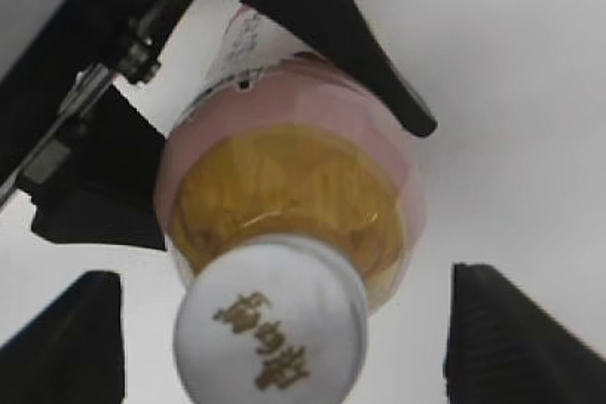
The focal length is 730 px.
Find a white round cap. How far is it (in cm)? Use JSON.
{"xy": [272, 318], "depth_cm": 11.7}
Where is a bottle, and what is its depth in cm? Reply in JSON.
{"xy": [288, 190], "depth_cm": 15.0}
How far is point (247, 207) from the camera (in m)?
0.150
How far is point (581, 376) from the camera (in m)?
0.085
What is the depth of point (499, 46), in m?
0.348
